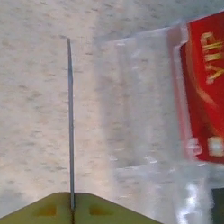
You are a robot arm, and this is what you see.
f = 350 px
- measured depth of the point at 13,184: 285 millimetres
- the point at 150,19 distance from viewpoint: 281 millimetres
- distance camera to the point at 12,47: 278 millimetres
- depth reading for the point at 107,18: 280 millimetres
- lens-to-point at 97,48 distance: 281 millimetres
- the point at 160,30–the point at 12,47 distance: 120 millimetres
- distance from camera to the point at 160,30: 281 millimetres
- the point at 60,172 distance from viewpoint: 286 millimetres
